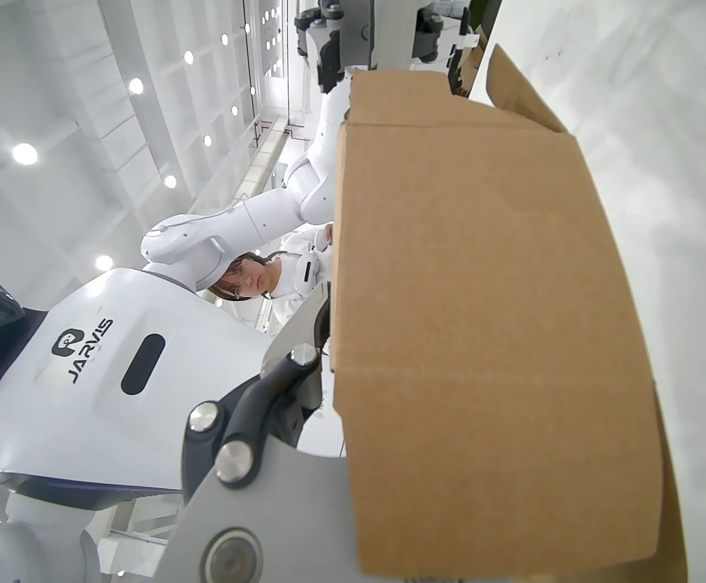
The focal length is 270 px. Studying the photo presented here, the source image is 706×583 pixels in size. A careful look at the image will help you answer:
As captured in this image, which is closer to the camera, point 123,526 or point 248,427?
point 248,427

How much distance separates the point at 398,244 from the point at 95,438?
0.359 m

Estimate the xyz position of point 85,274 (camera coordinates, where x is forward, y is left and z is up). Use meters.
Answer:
(3.196, 3.523, -0.015)

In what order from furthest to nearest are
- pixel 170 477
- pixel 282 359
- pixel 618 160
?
pixel 170 477, pixel 618 160, pixel 282 359

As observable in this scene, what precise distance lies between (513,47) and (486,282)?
0.472 metres

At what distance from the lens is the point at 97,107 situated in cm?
286.9

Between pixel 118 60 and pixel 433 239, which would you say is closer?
pixel 433 239

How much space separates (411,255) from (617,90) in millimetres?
300

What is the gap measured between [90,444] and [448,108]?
0.397m

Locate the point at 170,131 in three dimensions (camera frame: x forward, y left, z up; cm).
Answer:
(388.7, 283.6, 220.0)

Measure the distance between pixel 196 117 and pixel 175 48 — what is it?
985 millimetres

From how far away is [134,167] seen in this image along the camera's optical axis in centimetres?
352.9

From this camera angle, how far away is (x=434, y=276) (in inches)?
2.53

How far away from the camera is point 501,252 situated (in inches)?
2.57

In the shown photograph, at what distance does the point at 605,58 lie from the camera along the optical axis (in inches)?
8.43

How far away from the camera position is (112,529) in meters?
2.579

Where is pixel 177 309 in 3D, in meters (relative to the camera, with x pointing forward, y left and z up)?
(0.333, 0.229, -0.047)

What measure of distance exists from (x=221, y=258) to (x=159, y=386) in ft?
0.891

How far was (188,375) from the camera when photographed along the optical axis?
0.991 feet

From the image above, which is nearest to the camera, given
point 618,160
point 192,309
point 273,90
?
point 618,160

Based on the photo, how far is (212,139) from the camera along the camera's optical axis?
4854mm

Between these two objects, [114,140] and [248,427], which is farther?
[114,140]

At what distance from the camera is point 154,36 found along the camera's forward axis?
3.212 m
